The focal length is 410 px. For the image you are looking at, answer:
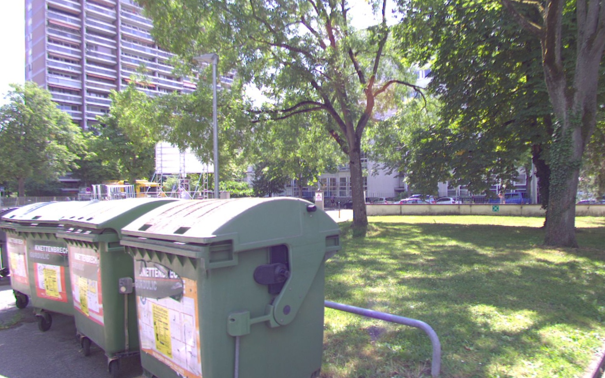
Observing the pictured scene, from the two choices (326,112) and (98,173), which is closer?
(326,112)

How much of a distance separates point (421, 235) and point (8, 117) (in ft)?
145

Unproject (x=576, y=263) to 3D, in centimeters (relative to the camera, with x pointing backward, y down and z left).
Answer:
(-704, 130, -492)

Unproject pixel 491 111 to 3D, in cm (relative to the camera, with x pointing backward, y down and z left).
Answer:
(-1528, -288, -728)

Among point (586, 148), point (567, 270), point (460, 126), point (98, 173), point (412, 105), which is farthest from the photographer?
point (98, 173)

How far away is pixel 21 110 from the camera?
1602 inches

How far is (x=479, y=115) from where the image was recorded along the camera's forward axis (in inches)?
599

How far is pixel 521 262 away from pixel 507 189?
8.51 meters

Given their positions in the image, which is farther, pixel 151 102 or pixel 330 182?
pixel 330 182

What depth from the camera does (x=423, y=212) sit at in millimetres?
27105

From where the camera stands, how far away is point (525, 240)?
34.9 ft

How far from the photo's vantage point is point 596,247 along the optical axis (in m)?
9.08

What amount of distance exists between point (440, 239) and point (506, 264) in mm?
4657

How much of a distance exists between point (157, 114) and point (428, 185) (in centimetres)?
1119

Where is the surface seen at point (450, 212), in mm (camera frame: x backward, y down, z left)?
(-26576, 1542, -9852)

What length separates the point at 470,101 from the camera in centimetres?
1505

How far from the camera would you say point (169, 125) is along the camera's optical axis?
40.9ft

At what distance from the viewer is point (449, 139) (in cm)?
1774

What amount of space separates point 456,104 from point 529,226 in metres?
6.00

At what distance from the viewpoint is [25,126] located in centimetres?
4188

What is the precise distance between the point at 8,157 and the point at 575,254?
162ft

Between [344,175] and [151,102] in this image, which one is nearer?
[151,102]

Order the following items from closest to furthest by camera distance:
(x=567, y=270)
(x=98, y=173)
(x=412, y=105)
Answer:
(x=567, y=270) → (x=412, y=105) → (x=98, y=173)
